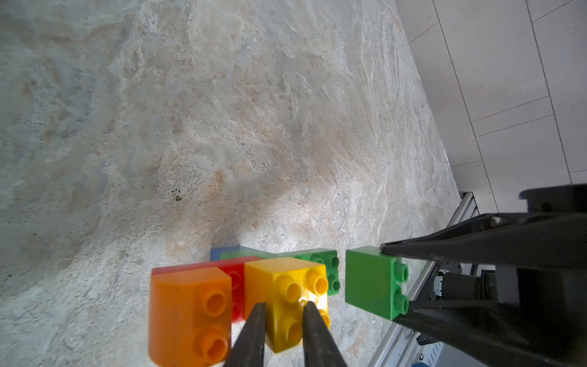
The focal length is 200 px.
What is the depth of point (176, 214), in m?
0.19
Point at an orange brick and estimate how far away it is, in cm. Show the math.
Pixel: (190, 302)
Edge pixels: (149, 317), (231, 317)
Span in pixels = 231 - 149 = 82 px
Real span ≈ 3.2 cm
Depth = focal length * real span / span in pixels = 200 * 3.2 / 82 = 7.8 cm
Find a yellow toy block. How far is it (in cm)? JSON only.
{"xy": [284, 282], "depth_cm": 8.6}
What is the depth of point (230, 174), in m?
0.22
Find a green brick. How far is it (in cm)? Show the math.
Pixel: (376, 272)
Edge pixels: (345, 283), (400, 283)
Span in pixels = 400 - 345 = 55 px
Real span ≈ 3.3 cm
Depth = focal length * real span / span in pixels = 200 * 3.3 / 55 = 12.0 cm
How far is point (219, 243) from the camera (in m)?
0.21
